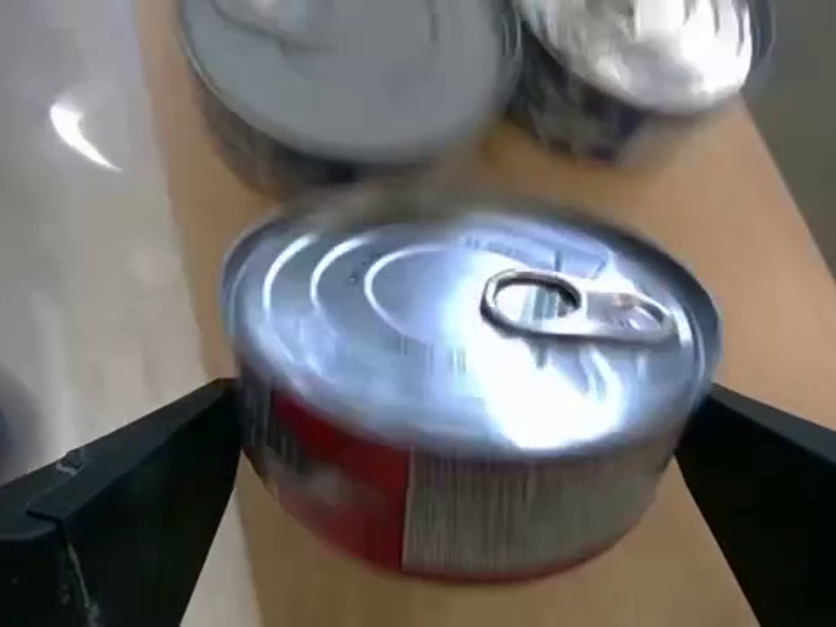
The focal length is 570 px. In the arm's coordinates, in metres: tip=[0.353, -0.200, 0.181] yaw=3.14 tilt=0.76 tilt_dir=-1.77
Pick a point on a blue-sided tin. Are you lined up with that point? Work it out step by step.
Blue-sided tin: pixel (636, 63)
Where the gripper would land, going straight down: (470, 410)
Offset right in the picture ≈ 0.050 m
Offset up in the picture ≈ 0.096 m
Picture right, in the arm's axes = (cos(yaw), sin(yaw)) = (cos(3.14), sin(3.14)) = (-1.000, 0.002)
Picture up, in the arm's axes = (-sin(yaw), cos(yaw)) = (-0.002, -1.000)
Move = offset right × picture right + offset up × picture up = 0.050 × (-1.000, 0.002) + 0.096 × (-0.002, -1.000) = (-0.050, -0.096) m
New position = tip + move = (0.353, -0.200) + (-0.050, -0.096) = (0.303, -0.296) m
Distance to move = √((-0.050)² + (-0.096)²) = 0.108 m
Lined up (within 0.02 m)? 0.108 ≥ 0.02, so no
